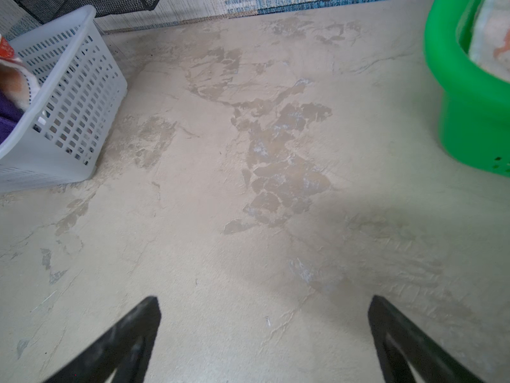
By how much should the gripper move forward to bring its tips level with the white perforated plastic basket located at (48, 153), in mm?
Roughly 194 millimeters ahead of the tips.
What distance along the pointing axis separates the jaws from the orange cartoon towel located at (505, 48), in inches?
Still 4.8 inches.
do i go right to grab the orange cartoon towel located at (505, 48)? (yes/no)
Yes.
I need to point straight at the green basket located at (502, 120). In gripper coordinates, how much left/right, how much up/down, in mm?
It's 114 millimeters right and 69 millimeters up in the gripper's frame.
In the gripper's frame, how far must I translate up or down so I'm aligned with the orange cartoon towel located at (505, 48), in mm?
The gripper should go 102 millimeters up.
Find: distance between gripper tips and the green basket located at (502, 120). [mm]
About 139 millimeters straight-line.
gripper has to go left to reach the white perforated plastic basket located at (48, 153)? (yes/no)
Yes.
